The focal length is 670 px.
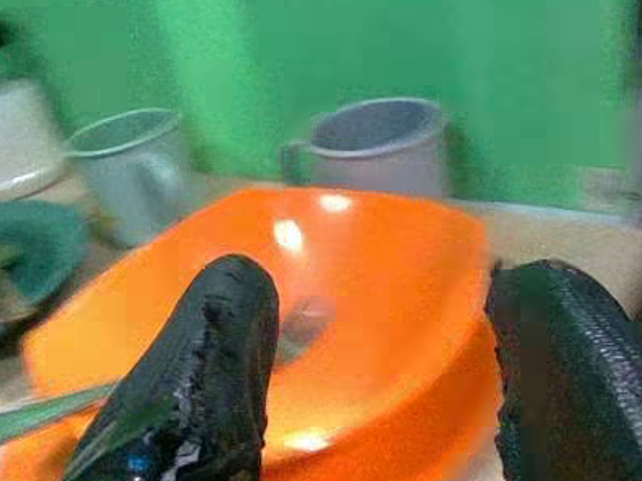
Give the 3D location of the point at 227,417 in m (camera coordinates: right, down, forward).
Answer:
(-0.010, 0.018, 0.068)

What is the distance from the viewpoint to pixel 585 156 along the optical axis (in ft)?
1.276

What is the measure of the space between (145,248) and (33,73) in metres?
0.378

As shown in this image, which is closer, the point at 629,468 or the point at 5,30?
the point at 629,468

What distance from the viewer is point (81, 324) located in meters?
0.314

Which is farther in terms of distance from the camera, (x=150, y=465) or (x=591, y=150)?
(x=591, y=150)

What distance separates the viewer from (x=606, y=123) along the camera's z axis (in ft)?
1.217

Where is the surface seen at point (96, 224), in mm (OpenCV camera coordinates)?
(-167, -12, 499)

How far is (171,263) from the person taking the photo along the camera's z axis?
34.9 cm

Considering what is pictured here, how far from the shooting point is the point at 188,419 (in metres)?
0.064

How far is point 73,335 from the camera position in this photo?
0.309 metres

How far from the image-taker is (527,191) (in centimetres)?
41.9

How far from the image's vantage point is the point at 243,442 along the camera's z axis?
2.79 inches

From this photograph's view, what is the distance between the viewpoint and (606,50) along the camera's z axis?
34.8 centimetres

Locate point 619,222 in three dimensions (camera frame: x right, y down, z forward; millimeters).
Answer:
(169, -10, 371)

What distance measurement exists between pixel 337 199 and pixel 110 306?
127 mm

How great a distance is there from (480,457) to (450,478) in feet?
0.054

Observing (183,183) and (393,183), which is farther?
(183,183)

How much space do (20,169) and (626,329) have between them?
650mm

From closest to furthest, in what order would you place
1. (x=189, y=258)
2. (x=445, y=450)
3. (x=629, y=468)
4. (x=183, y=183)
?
(x=629, y=468)
(x=445, y=450)
(x=189, y=258)
(x=183, y=183)

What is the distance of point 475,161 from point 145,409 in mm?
388

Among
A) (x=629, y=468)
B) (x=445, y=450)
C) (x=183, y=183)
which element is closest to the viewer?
(x=629, y=468)

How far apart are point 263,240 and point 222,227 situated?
0.076 ft
